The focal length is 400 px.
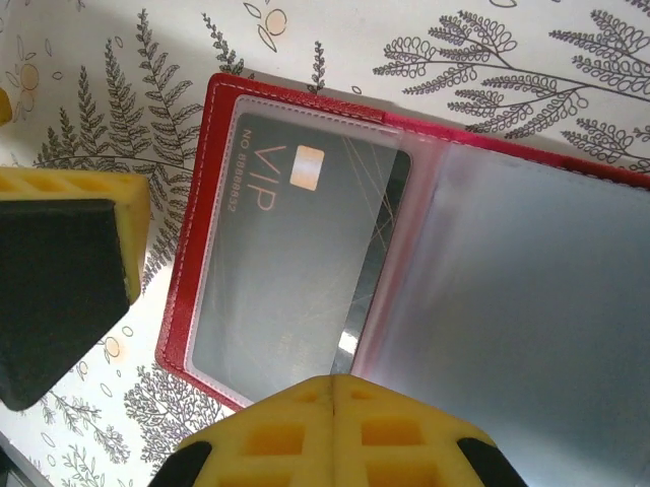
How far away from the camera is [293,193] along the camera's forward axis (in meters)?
0.120

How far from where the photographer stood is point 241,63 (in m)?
0.123

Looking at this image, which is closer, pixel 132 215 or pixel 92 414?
pixel 132 215

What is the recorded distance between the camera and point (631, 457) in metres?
0.091

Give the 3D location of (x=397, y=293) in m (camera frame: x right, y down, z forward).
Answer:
(0.019, 0.014, 0.110)

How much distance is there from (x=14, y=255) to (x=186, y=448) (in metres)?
0.054

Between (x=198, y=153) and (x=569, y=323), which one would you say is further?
(x=198, y=153)

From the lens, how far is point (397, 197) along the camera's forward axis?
107 millimetres

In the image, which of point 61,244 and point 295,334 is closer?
point 61,244

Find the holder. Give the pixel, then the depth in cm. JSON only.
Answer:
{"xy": [193, 223], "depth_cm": 13.7}

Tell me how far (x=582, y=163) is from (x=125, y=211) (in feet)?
0.365

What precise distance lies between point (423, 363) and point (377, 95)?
7.4cm

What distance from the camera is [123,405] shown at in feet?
0.561

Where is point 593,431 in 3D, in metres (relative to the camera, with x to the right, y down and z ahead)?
(0.063, 0.045, 0.093)

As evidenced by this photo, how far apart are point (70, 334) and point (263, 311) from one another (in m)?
0.054

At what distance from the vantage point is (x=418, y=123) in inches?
4.01

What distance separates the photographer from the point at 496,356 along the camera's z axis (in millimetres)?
101

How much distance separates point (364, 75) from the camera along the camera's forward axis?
0.107 metres
